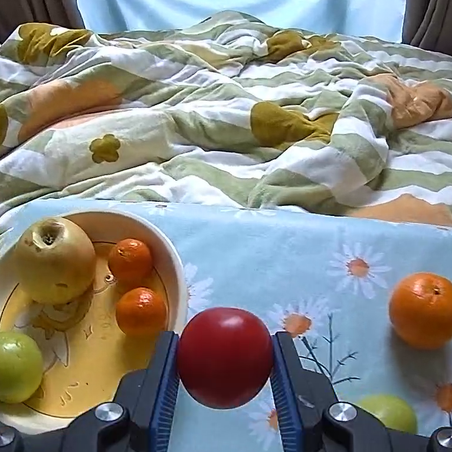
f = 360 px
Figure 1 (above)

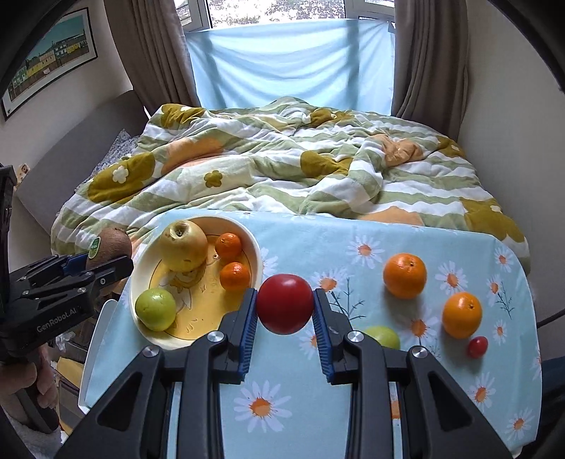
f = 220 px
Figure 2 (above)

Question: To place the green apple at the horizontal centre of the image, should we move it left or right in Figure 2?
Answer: right

